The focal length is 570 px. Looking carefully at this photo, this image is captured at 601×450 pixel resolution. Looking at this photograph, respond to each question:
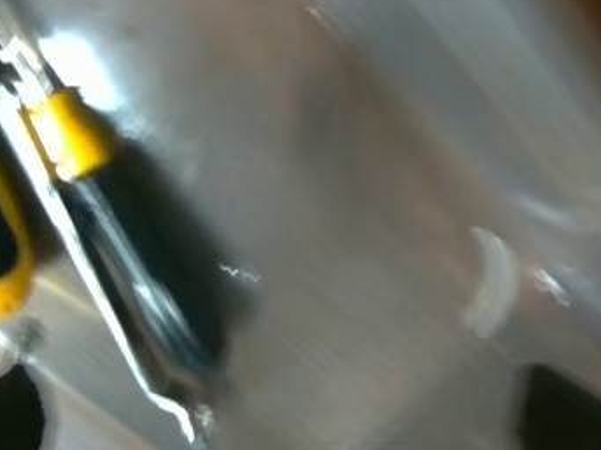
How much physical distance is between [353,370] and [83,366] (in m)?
0.10

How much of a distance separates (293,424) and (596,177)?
14.5 cm

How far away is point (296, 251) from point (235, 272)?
0.02 metres

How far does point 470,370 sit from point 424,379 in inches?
0.71

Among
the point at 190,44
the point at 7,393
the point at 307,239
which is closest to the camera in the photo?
the point at 7,393

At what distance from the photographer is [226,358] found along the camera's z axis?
0.701ft

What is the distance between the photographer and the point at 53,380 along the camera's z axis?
8.30 inches

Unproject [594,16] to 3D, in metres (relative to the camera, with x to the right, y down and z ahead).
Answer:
(0.093, -0.066, 0.180)

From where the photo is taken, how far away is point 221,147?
0.18m

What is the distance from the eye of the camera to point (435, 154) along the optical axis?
0.629 feet

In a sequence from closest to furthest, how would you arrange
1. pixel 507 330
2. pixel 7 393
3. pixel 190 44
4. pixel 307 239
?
pixel 7 393 < pixel 190 44 < pixel 307 239 < pixel 507 330

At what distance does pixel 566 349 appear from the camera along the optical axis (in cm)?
22.8

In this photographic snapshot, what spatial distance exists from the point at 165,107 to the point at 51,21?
4.1 centimetres

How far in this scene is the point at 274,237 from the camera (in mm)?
197

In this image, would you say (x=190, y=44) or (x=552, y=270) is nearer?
(x=190, y=44)

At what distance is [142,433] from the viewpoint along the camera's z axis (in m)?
0.22

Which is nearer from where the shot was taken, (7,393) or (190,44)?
(7,393)

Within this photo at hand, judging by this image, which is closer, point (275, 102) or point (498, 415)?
point (275, 102)

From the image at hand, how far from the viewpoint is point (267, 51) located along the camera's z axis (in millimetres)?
173

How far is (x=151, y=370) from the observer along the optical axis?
7.79 inches

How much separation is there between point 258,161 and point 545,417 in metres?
0.12

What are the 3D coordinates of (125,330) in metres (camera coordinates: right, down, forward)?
(-0.058, 0.035, 0.189)

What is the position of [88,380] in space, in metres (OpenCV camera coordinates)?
(-0.080, 0.058, 0.212)
